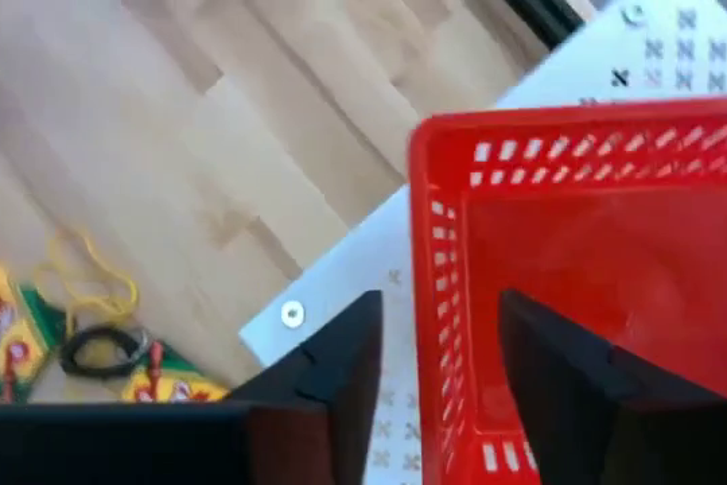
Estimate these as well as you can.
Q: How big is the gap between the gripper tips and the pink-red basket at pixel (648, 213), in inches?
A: approximately 3.2 in
